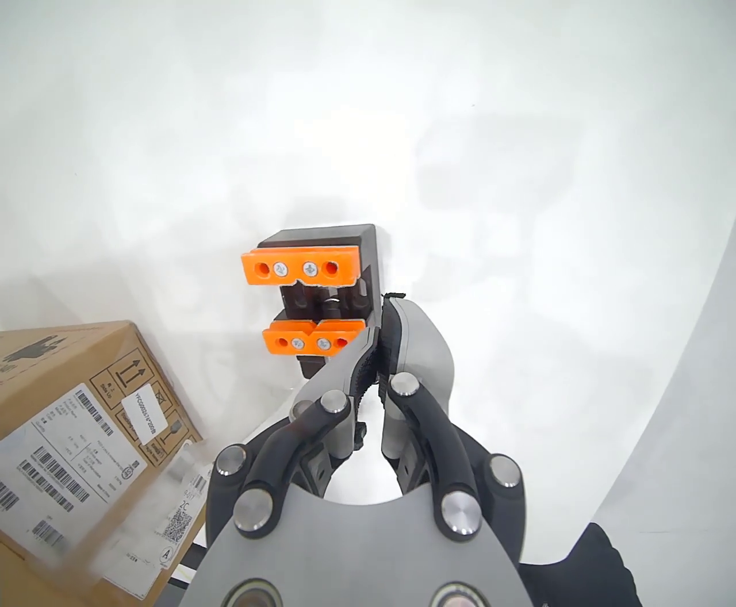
1. If I'm looking through this camera, how far away is the spot at pixel x=120, y=104? Tell me briefly.
Estimated at 16.0 centimetres.
2. What distance separates the spot at pixel x=409, y=169 from the spot at pixel x=563, y=527? Tell me briefly.
Roughly 35.0 centimetres in a straight line.
3. Farther one, the spot at pixel x=409, y=169 or the spot at pixel x=181, y=358? Tell me briefly.
The spot at pixel x=181, y=358, by depth.
